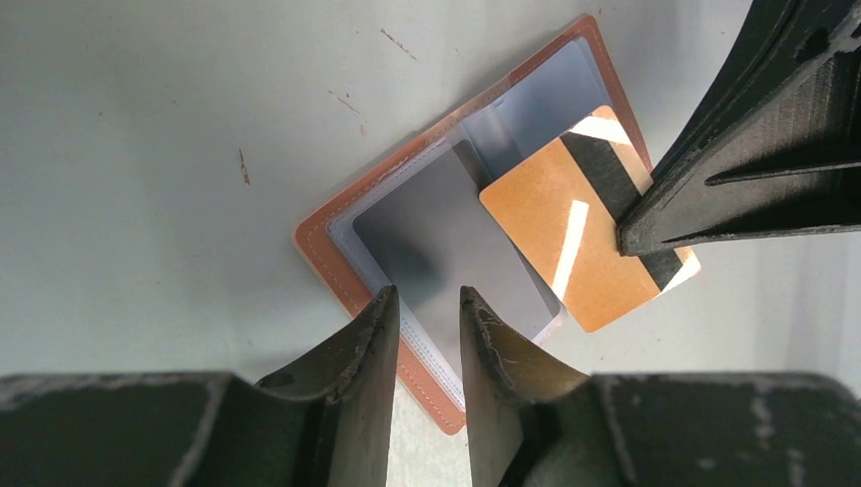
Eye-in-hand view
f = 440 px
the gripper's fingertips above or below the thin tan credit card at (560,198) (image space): below
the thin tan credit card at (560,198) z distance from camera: 15.9cm
